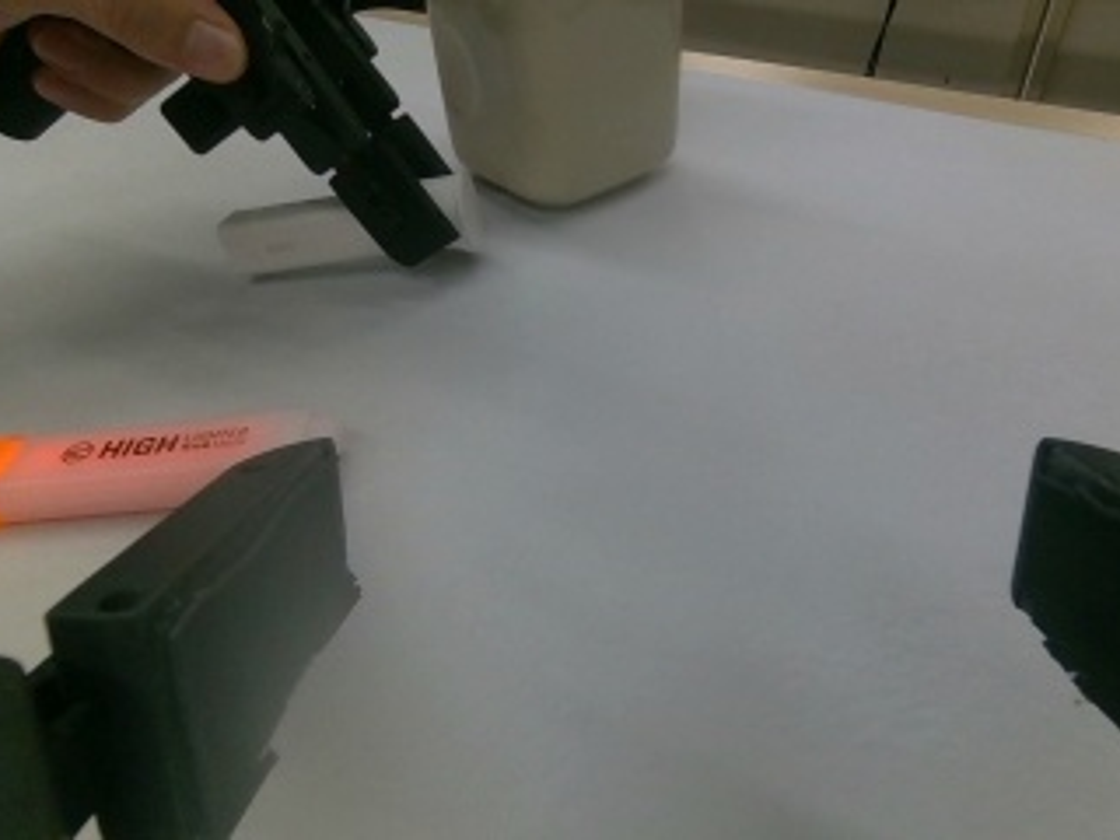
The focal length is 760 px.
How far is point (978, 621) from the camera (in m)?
0.166
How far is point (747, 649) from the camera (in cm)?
16.3
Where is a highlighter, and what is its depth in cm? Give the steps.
Pixel: (1, 481)
Endpoints: (99, 433), (105, 513)
Size in the image = sqrt((105 - 99)**2 + (513 - 433)**2) = 80 px
Physical size ~ 2.1 cm
Depth = focal length * physical size / size in the image = 760 * 2.1 / 80 = 19.9 cm
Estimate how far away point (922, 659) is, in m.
0.160
